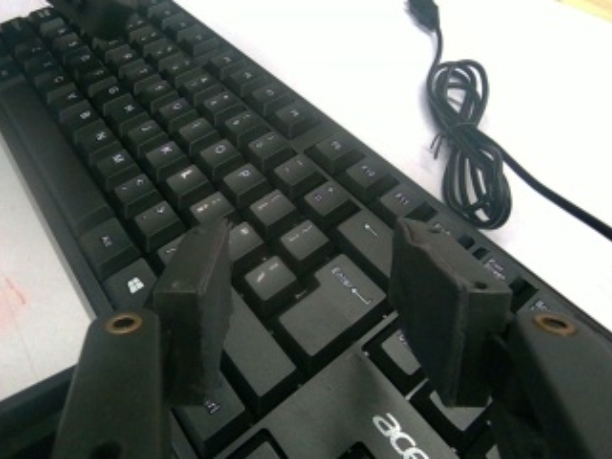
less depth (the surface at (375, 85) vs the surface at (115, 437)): The surface at (115, 437)
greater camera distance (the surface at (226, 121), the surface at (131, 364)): The surface at (226, 121)
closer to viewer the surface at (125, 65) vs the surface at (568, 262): The surface at (568, 262)
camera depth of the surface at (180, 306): 7.2 centimetres
